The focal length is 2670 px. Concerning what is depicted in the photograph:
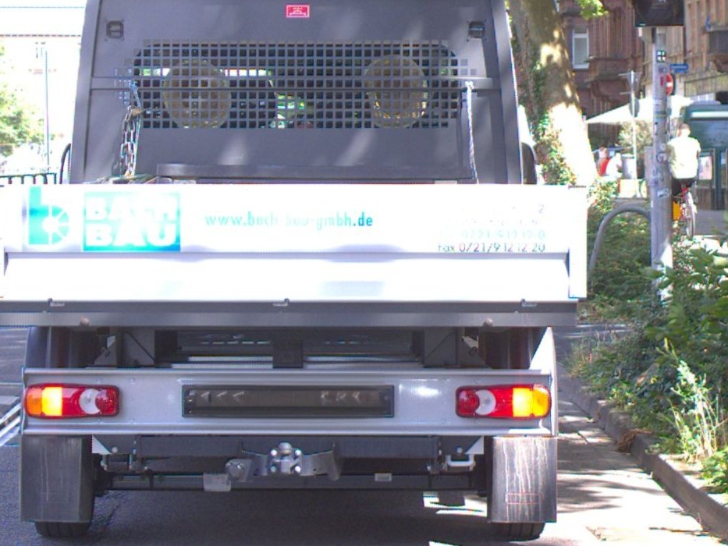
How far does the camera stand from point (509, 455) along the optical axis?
32.3 feet

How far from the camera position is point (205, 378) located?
1047 cm

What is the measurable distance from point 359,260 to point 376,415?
60 centimetres

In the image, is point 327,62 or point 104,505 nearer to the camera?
point 104,505

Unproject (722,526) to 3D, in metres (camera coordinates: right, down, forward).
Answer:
(1.46, 1.02, 10.93)

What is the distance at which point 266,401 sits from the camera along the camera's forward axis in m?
9.64

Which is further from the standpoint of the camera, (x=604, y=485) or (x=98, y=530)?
(x=604, y=485)

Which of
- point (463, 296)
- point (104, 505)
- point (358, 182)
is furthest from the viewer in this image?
point (358, 182)

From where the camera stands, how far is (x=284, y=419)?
9662 millimetres

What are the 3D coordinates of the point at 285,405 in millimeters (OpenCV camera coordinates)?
(-284, 477, 9687)

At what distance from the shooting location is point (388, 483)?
34.3 feet

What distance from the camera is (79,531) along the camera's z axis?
10.1 m

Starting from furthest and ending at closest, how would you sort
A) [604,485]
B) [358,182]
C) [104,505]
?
[604,485], [358,182], [104,505]

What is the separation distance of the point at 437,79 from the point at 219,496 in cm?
225

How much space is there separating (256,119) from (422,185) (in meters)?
0.90

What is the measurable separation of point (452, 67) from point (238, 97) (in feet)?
3.11

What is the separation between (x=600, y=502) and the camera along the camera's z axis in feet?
38.4

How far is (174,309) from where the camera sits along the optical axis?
30.2ft

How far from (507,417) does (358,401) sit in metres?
0.54

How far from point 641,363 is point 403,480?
20.3ft

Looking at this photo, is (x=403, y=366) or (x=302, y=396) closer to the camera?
(x=302, y=396)

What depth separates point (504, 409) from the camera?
9.61 metres

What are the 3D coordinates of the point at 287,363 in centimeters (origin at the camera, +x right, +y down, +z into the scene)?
(-33, 38, 1143)
